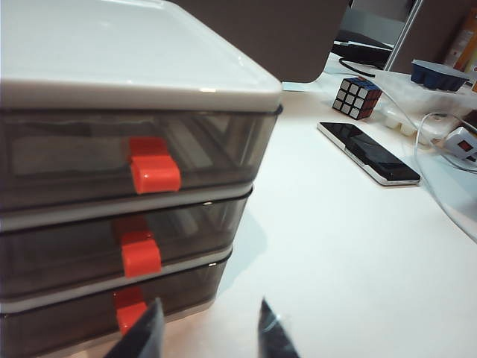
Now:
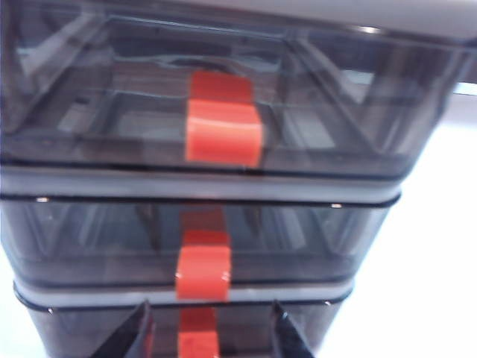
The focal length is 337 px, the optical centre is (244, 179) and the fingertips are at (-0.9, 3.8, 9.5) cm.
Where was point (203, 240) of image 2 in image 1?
[136, 238]
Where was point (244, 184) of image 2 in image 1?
[162, 198]
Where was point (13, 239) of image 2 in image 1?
out of view
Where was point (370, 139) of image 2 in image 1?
[232, 157]
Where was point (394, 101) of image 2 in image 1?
[243, 132]
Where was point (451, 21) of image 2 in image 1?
[264, 102]
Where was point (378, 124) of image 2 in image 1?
[236, 147]
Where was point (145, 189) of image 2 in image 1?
[100, 211]
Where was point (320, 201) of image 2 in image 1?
[207, 200]
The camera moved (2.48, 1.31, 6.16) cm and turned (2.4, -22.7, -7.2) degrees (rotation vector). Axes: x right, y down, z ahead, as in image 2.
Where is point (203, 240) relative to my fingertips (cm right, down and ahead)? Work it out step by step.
In image 1: (136, 238)
Lens distortion: small
Without the rotation = (136, 238) rotated by (-2.4, 22.7, 7.2) degrees = (265, 244)
Disparity in x = 265 - 203 = 62 px
Pixels from centre = 265 - 244 = 21 px
Depth = (focal length * move right - pixels from centre * move ahead) / disparity = (337 * 2.48 - 21 * 6.16) / 62 = (835.76 - 129.36) / 62 = 706.4 / 62 = 11.4 cm
Right of the camera = (x - centre x) * depth / focal length = (203 - 244) * 11.4 / 337 = -1.4 cm
Down from the camera = (y - centre y) * depth / focal length = (240 - 179) * 11.4 / 337 = 2.1 cm
From the fingertips = (right, down, depth) - fingertips = (-1.4, 2.1, 11.4) - (-0.9, 3.8, 9.5) = (-0.5, -1.7, 1.9) cm
Is that point where the fingertips would close? no
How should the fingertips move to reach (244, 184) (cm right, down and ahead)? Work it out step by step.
In image 1: (162, 198)
Lens distortion: small
Without the rotation = (162, 198) rotated by (-2.4, 22.7, 7.2) degrees = (295, 210)
Disparity in x = 295 - 244 = 51 px
Pixels from centre = 295 - 244 = 51 px
Depth = (focal length * move right - pixels from centre * move ahead) / disparity = (337 * 2.48 - 51 * 6.16) / 51 = (835.76 - 314.16) / 51 = 521.6 / 51 = 10.2 cm
Right of the camera = (x - centre x) * depth / focal length = (244 - 244) * 10.2 / 337 = 0.0 cm
Down from the camera = (y - centre y) * depth / focal length = (184 - 179) * 10.2 / 337 = 0.2 cm
From the fingertips = (right, down, depth) - fingertips = (0.0, 0.2, 10.2) - (-0.9, 3.8, 9.5) = (0.9, -3.6, 0.7) cm
Is that point where the fingertips would close? no
